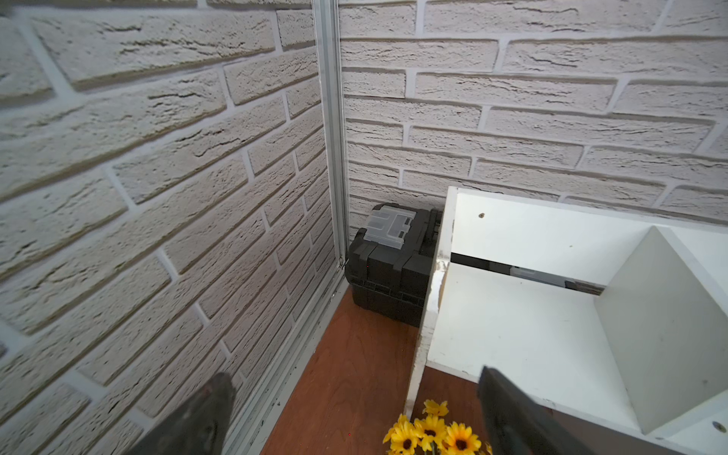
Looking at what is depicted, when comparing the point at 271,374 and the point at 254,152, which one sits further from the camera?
the point at 271,374

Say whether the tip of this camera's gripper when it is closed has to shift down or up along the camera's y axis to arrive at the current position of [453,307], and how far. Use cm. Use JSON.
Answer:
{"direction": "down", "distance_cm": 3.5}

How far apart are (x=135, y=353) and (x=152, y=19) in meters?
0.318

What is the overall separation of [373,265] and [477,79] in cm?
36.8

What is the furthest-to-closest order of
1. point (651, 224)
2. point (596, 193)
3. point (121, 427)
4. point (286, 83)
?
1. point (596, 193)
2. point (286, 83)
3. point (121, 427)
4. point (651, 224)

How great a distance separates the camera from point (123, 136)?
0.752ft

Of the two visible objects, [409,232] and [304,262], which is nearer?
[409,232]

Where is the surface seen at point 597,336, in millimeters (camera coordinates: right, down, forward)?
(266, 107, 283)

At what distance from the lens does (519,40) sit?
0.403 m

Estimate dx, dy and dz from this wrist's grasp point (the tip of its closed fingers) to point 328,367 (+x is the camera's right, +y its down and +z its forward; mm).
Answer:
(-61, 203, 419)

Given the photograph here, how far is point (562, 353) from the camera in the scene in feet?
0.884

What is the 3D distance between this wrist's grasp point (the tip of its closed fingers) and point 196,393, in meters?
0.052

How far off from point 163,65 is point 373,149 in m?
0.418

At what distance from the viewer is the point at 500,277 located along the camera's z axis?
1.137 feet

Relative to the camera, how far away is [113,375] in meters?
0.266

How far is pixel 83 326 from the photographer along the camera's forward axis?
9.16 inches

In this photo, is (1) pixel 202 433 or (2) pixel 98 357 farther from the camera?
(2) pixel 98 357

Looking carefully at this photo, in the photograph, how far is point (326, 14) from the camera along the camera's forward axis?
0.453 metres

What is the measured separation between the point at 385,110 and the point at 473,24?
7.77 inches

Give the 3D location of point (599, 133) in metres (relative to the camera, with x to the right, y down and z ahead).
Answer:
(0.404, -0.159, 0.428)

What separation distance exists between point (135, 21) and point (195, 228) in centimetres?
19.3

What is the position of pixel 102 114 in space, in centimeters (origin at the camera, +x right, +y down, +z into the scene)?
(-21.5, -9.4, 21.3)

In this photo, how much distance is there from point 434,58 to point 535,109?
0.637ft

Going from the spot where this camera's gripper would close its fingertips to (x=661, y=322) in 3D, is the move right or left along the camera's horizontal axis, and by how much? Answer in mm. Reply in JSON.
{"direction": "right", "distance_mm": 261}

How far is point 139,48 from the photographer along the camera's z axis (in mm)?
227

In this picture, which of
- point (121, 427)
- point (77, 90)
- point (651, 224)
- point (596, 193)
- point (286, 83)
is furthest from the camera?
point (596, 193)

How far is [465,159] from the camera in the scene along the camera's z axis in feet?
1.748
